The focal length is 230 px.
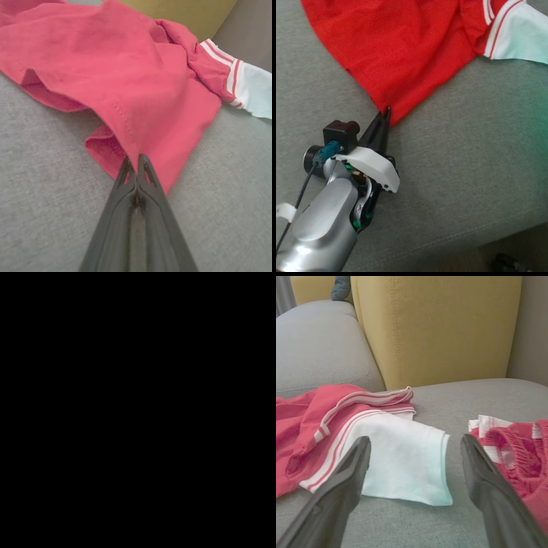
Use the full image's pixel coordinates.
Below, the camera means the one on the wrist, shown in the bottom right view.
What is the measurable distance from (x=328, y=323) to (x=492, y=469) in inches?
46.35

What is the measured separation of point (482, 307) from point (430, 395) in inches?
9.53

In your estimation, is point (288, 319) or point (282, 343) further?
point (288, 319)

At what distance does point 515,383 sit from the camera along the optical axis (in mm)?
424

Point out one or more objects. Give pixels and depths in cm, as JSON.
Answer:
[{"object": "white sleeve", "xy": [402, 457], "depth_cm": 17.7}]

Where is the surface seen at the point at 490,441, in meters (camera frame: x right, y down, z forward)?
(0.076, 0.028, 0.216)

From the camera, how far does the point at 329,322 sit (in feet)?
3.575

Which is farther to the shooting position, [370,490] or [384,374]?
[384,374]

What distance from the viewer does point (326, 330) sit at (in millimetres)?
950

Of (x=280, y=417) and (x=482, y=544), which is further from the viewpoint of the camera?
(x=280, y=417)

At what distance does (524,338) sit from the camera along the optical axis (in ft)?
1.718

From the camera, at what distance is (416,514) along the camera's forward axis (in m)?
0.175

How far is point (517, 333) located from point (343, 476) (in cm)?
57.4

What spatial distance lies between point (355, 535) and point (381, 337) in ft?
1.543

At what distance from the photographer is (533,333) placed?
499 mm

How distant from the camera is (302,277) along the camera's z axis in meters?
2.320

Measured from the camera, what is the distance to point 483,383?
0.423m

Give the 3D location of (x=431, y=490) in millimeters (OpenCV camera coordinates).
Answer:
(15, 60, 170)
